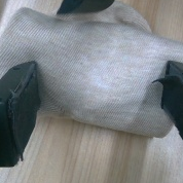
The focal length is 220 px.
Query: Report the point-to-point distance between the pale sock near (93, 83) and the spot at pixel (102, 15).
Result: roughly 0.033 meters
Query: how far is the spot at pixel (140, 76) from the spot at pixel (9, 43) in real life
Result: roughly 0.054 meters
Query: How far off is the pale sock near (93, 83) from whoever took this picture?
Result: roughly 0.098 meters
Query: Let me know the depth of the spot at pixel (140, 76).
Result: roughly 0.094 meters
Query: How far apart, point to point, are the spot at pixel (89, 34) and the spot at pixel (98, 44)?
Result: roughly 0.006 meters
Query: What's the camera depth reading for the spot at pixel (98, 44)?
Result: roughly 0.097 meters
Query: Tell me how far into the scene the spot at pixel (9, 43) sits, measured from the camera.
Result: roughly 0.085 meters
Query: distance camera the spot at pixel (17, 25)
Result: roughly 0.087 meters
